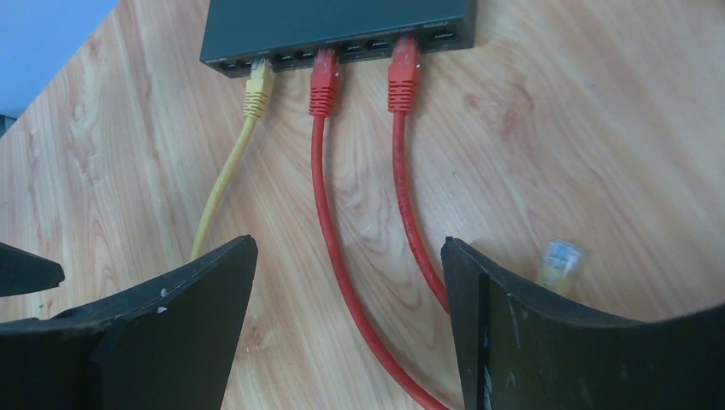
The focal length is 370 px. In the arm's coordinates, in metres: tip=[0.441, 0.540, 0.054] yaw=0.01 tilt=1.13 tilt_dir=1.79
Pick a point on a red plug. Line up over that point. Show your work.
Red plug: at (403, 72)
Where the gripper would land: (375, 252)
Error right in the picture ≈ 0.024 m
Error up in the picture ≈ 0.080 m
Picture right, in the arm's axes = (cos(yaw), sin(yaw)) = (cos(0.01), sin(0.01)) = (1.000, 0.010)
Picture up, in the arm's axes = (-sin(yaw), cos(yaw)) = (-0.010, 1.000)
Move = error right · picture right + error up · picture up = 0.024 · (1.000, 0.010) + 0.080 · (-0.010, 1.000) = (0.023, 0.080) m
Goal = tip + move = (0.441, 0.540) + (0.023, 0.080) = (0.464, 0.620) m
Distance to move = √(0.023² + 0.080²) = 0.083 m
Lined up already (within 0.02 m)? 0.083 ≥ 0.02, so no
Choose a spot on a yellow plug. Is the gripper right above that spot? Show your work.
Yellow plug: at (260, 83)
Where the gripper would land: (375, 252)
Error right in the picture ≈ -0.060 m
Error up in the picture ≈ 0.096 m
Picture right, in the arm's axes = (cos(yaw), sin(yaw)) = (cos(0.01), sin(0.01)) = (1.000, 0.010)
Picture up, in the arm's axes = (-sin(yaw), cos(yaw)) = (-0.010, 1.000)
Move = error right · picture right + error up · picture up = -0.060 · (1.000, 0.010) + 0.096 · (-0.010, 1.000) = (-0.061, 0.095) m
Goal = tip + move = (0.441, 0.540) + (-0.061, 0.095) = (0.380, 0.635) m
Distance to move = √((-0.061)² + 0.095²) = 0.113 m
Lined up (within 0.02 m)? 0.113 ≥ 0.02, so no
